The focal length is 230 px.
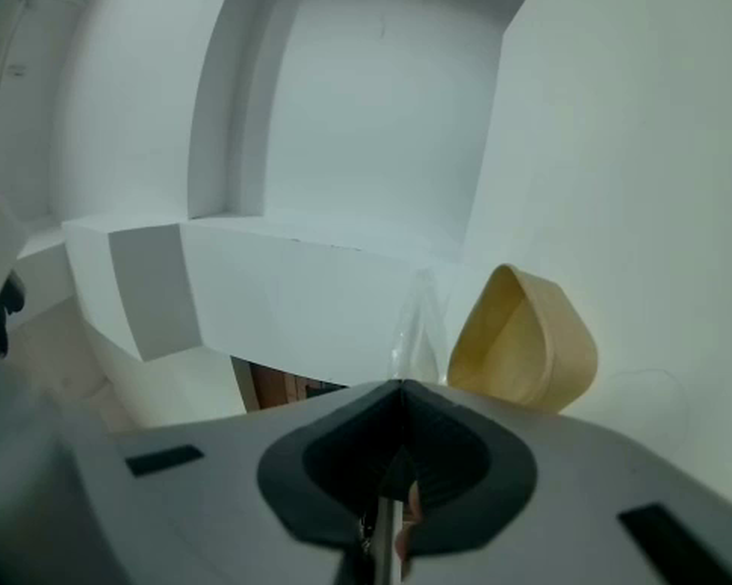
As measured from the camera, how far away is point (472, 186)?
20.71 inches

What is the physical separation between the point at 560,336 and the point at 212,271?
0.700 meters

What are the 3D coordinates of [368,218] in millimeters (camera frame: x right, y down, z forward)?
(3, -204, 614)

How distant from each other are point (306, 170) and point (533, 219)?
0.595 m

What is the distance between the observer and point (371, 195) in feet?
1.929

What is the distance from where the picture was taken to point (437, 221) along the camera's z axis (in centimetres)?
58.2

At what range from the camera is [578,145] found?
114mm

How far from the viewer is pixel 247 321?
609 mm

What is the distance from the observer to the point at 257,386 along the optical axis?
99.2 centimetres

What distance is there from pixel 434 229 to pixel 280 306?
45.1 cm

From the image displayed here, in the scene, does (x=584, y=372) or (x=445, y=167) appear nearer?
(x=584, y=372)

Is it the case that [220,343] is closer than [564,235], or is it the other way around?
[564,235]

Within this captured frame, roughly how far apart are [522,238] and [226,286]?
65.5cm

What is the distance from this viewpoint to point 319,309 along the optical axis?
545 mm

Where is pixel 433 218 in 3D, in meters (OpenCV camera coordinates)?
(0.180, -0.201, 0.580)

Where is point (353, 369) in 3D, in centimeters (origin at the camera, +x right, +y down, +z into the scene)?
(-3.7, 20.6, 60.8)

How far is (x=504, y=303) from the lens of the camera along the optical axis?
0.627ft

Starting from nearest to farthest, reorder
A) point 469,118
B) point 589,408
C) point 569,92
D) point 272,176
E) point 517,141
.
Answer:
point 589,408 → point 569,92 → point 517,141 → point 469,118 → point 272,176

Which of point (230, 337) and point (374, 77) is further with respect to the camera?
point (230, 337)

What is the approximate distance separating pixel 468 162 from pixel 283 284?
0.561 metres

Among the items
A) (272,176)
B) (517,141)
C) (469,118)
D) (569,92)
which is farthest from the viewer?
(272,176)

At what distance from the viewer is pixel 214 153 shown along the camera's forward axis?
1.832ft

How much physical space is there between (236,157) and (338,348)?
2.116ft
